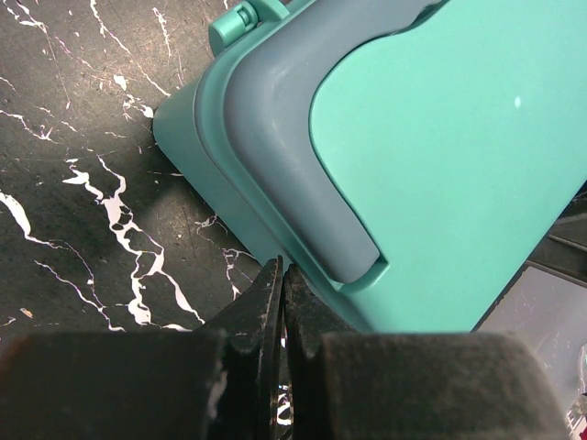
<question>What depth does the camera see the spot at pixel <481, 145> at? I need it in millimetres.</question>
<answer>145</answer>
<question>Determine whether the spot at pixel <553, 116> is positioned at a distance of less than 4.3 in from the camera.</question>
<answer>No</answer>
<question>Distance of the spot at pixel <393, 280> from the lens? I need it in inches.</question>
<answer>5.3</answer>
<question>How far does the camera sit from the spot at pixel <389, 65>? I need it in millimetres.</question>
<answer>117</answer>
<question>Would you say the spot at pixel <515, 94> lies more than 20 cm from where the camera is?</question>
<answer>No</answer>
